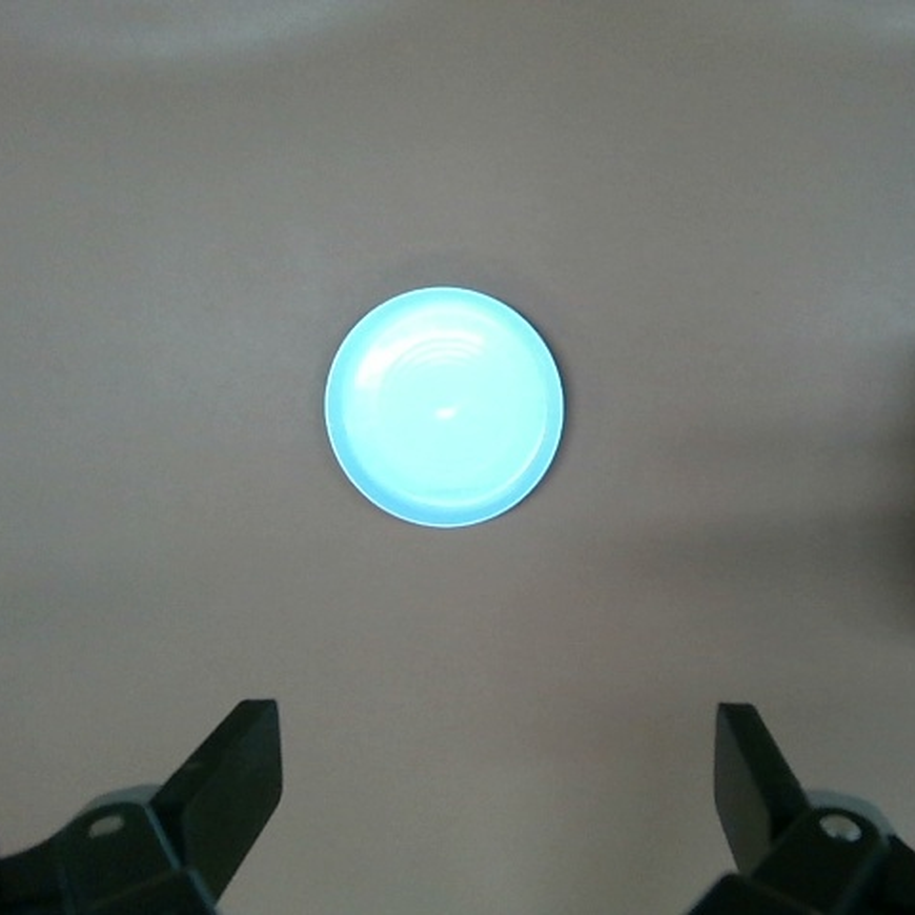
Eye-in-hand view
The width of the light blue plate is 19 cm.
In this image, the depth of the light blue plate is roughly 58 cm.
